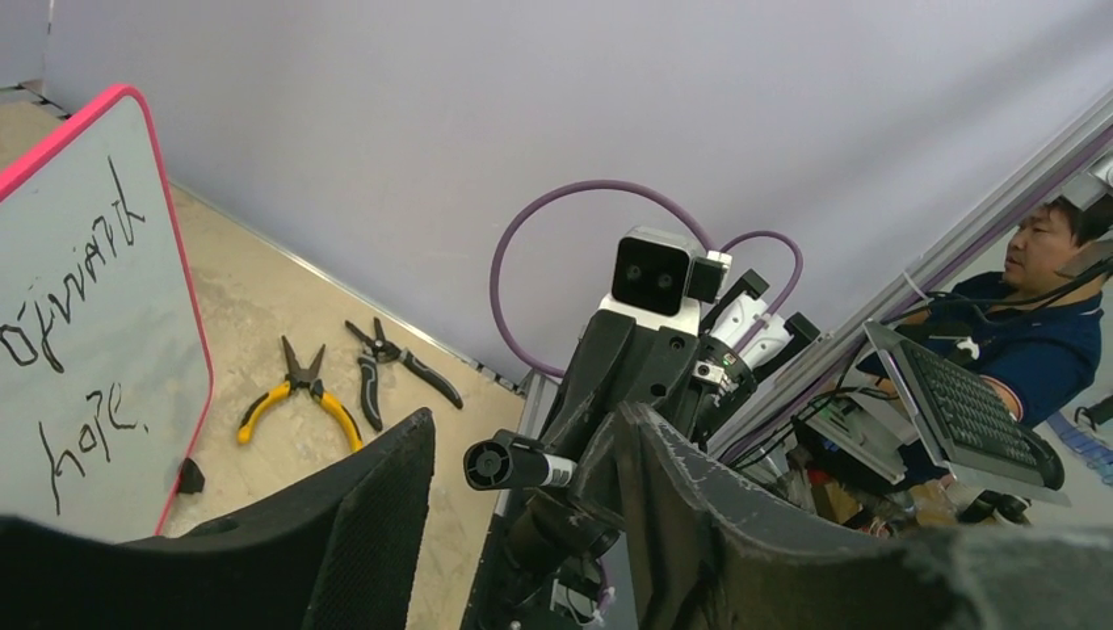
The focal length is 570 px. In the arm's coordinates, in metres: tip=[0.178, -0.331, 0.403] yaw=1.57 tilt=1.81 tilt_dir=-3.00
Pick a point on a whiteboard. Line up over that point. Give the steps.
Whiteboard: pixel (105, 370)
Spot straight below the gripper: (519, 433)
Offset right in the image ≈ -0.166 m
Offset up in the image ≈ 0.146 m
Image right, in the arm's axes = (cos(yaw), sin(yaw)) = (cos(1.57), sin(1.57)) = (0.001, 1.000)
Image up, in the arm's axes = (-sin(yaw), cos(yaw)) = (-1.000, 0.001)
Move = offset right * image right + offset up * image up = -0.166 * (0.001, 1.000) + 0.146 * (-1.000, 0.001) = (-0.146, -0.166) m
Goal = tip + move = (0.178, -0.331) + (-0.146, -0.166) = (0.032, -0.497) m
Distance to move = sqrt((-0.146)^2 + (-0.166)^2) = 0.221 m
Lined up already (within 0.02 m)? 0.221 >= 0.02, so no
